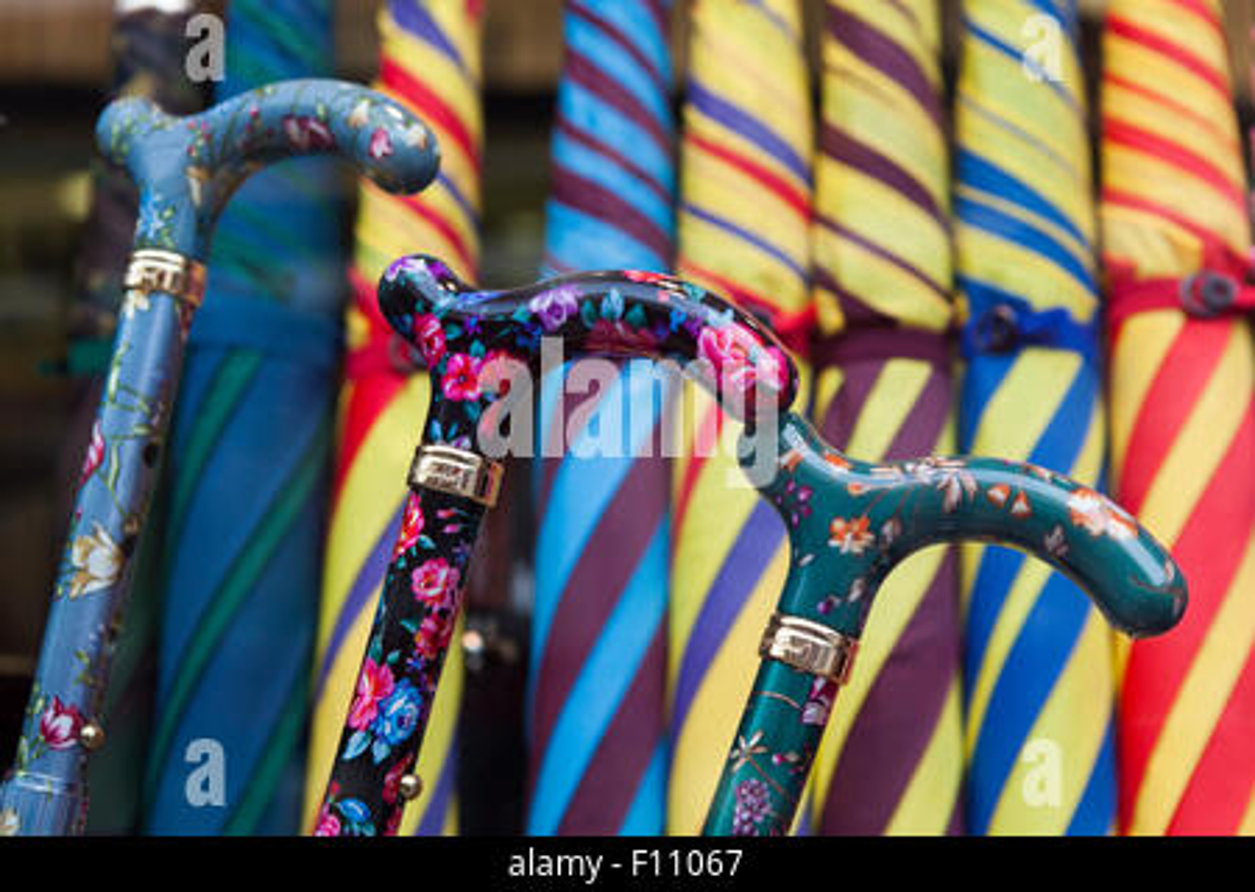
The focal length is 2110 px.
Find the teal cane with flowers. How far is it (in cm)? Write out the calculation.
Pixel: (857, 564)
Edge pixels: (712, 804), (1080, 486)
Apparent span = sqrt((1080 - 712)^2 + (804 - 486)^2) = 486 px
True span: about 14.2 cm
Depth = focal length * true span / apparent span = 2110 * 14.2 / 486 = 61.7 cm
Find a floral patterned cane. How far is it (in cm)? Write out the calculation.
Pixel: (472, 475)
Edge pixels: (316, 832), (623, 274)
Apparent span = sqrt((623 - 316)^2 + (832 - 274)^2) = 637 px
True span: about 19.4 cm
Depth = focal length * true span / apparent span = 2110 * 19.4 / 637 = 64.3 cm
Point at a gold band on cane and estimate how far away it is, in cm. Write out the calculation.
Pixel: (810, 648)
Edge pixels: (765, 634), (852, 662)
Apparent span = sqrt((852 - 765)^2 + (662 - 634)^2) = 91 px
True span: about 2.7 cm
Depth = focal length * true span / apparent span = 2110 * 2.7 / 91 = 62.6 cm
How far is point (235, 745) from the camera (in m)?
0.81
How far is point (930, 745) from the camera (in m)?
0.78
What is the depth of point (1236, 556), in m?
0.79
